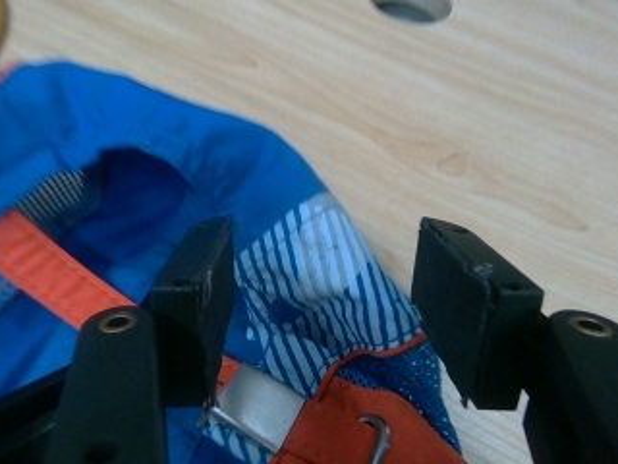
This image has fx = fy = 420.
Which is farther out, the surface at (574, 47) or the surface at (302, 72)? Answer: surface at (574, 47)
Give the depth of the surface at (217, 395) relative to the camera. Measure in metres. Number only. Answer: 0.107
What's the camera depth reading for the surface at (365, 321) in metres? Number only. Answer: 0.109
the depth at the surface at (4, 51) in metres? Number only. Answer: 0.189
How far would I have to move to get from the surface at (217, 395) to the surface at (4, 51) in a straight line in metres? Number only. Answer: 0.194
distance camera the surface at (489, 120)
Measure in metres. Number only. Answer: 0.205
What distance separates the surface at (568, 205) from the camera in metres? Number only. Answer: 0.184
